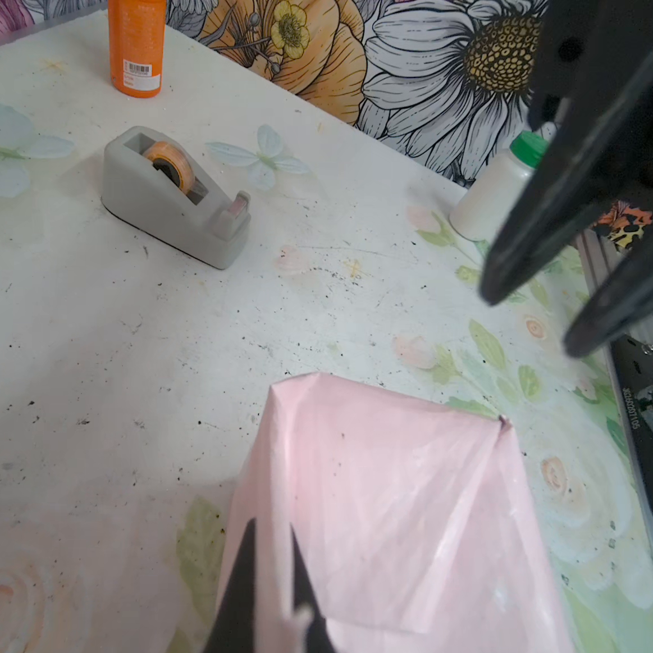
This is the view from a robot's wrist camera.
If the tape dispenser swapped spots with whatever lies at the centre of the frame, would the centre item head left or right?
Left.

If the tape dispenser must leave the photo by the nearest side, which way does it travel, left or right?
Left.

If you slide a card upward over the picture from the bottom, which of the orange bottle at column 128, row 76 or the tape dispenser disappears later?
The orange bottle.

